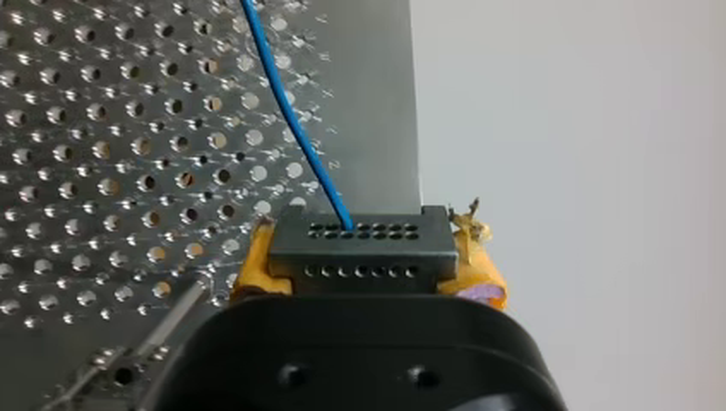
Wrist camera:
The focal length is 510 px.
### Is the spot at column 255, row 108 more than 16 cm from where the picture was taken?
Yes.

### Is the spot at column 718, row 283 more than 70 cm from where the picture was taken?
No.

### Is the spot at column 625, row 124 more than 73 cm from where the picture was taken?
No.

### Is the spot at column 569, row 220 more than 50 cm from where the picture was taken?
No.

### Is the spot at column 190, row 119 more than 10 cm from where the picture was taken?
Yes.

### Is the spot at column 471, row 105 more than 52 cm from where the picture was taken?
No.

